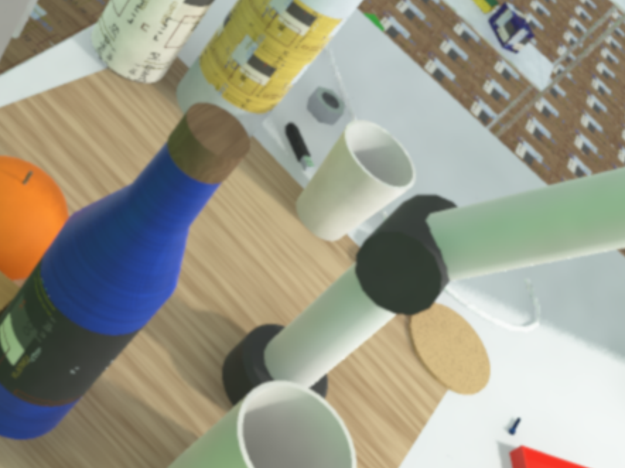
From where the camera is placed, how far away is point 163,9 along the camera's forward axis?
0.67 m

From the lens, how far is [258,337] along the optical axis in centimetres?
58.8

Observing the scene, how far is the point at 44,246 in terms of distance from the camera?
20.08 inches

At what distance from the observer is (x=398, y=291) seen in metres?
0.49

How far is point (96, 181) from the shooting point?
63.7 cm

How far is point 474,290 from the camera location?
0.84m

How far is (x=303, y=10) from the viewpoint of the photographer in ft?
2.15
